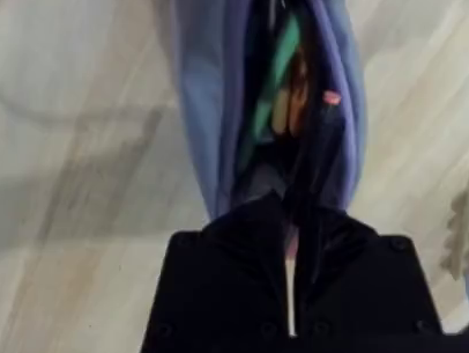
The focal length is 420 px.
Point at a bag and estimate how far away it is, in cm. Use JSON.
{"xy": [232, 57], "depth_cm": 19.4}
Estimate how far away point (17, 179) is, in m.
0.284
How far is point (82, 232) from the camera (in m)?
0.317
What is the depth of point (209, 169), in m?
0.215
